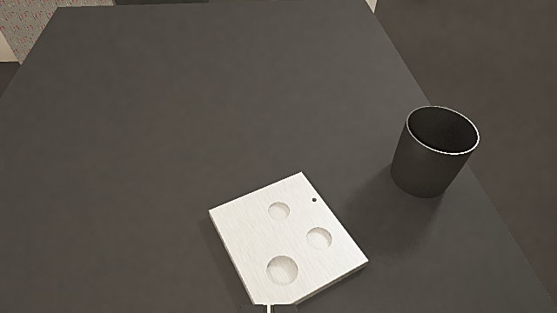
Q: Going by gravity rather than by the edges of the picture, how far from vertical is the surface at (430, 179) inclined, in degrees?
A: approx. 2 degrees
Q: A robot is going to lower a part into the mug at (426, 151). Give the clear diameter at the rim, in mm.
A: approx. 71mm
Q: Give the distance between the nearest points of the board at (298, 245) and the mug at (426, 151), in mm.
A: approx. 94mm
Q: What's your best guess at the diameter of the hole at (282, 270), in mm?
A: approx. 30mm
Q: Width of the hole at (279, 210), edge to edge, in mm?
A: approx. 23mm
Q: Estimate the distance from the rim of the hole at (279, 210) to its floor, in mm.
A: approx. 4mm
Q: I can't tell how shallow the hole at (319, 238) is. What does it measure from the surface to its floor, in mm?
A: approx. 5mm
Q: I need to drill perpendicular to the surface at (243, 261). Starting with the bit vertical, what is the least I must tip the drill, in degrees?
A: approx. 0 degrees
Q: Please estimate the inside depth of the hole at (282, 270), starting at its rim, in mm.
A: approx. 8mm
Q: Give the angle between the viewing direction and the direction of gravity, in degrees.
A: approx. 42 degrees
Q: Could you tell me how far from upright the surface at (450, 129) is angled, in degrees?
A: approx. 1 degree
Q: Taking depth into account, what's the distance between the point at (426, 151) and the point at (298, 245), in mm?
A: approx. 159mm
